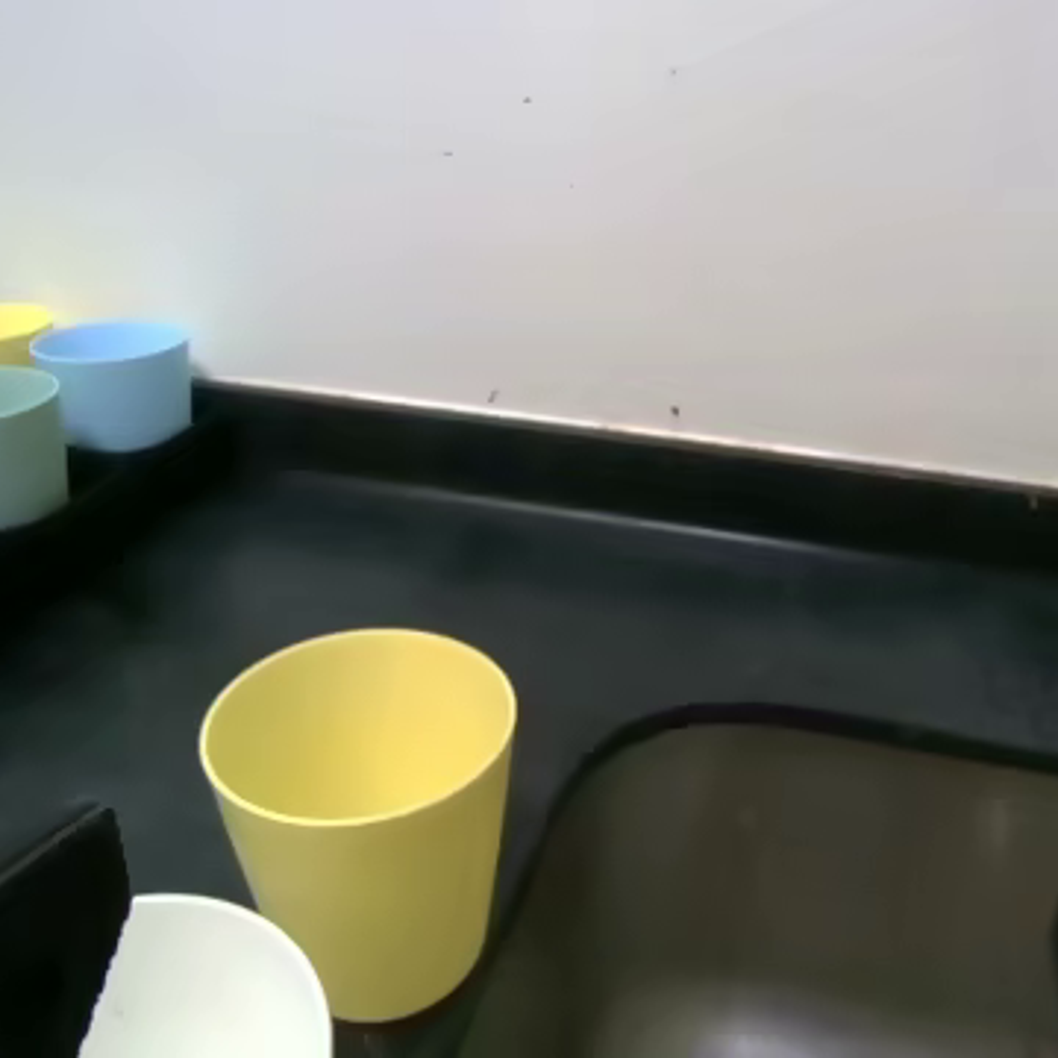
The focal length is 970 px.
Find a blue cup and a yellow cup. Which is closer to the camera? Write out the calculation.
Blue cup: at (107, 386), depth ≈ 48.0 cm
Yellow cup: at (362, 730), depth ≈ 28.4 cm
Compare the depths: 28.4 < 48.0
Closer to the camera: yellow cup
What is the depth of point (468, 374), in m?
0.521
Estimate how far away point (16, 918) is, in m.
0.079
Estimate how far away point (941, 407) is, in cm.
46.6
